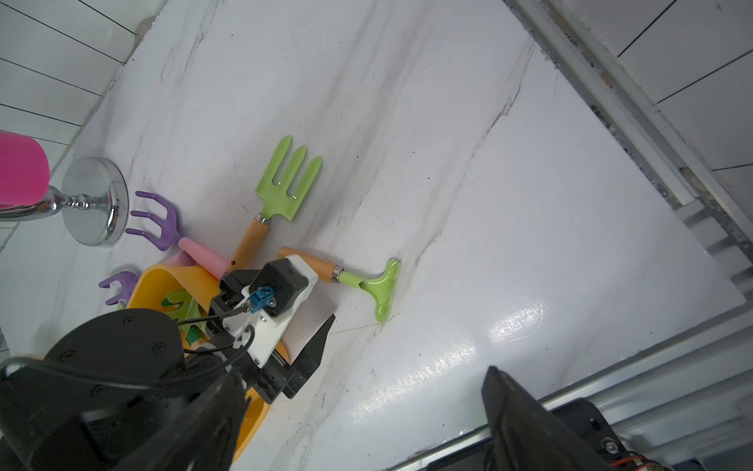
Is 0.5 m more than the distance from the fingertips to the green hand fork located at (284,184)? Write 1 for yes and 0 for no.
1
